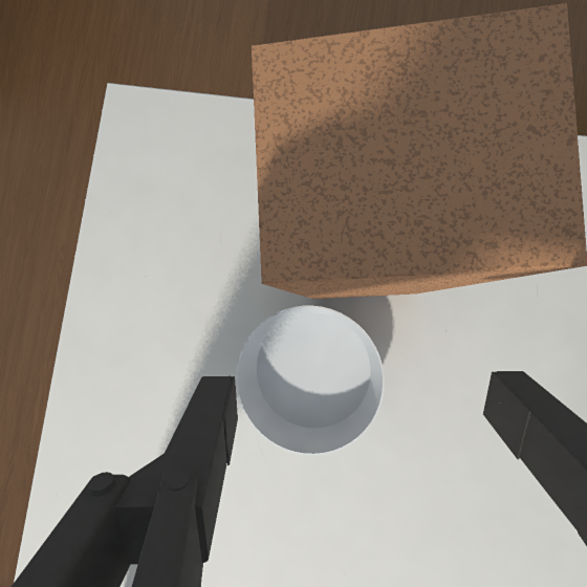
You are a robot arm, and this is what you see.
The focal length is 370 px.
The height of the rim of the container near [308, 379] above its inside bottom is 5cm.
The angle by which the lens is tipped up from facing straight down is 7 deg.
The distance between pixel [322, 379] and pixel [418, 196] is 28cm.
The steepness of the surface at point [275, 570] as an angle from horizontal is 0 deg.
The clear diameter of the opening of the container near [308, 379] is 13cm.
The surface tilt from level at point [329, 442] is 84 deg.
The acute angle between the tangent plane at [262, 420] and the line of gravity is 6 deg.
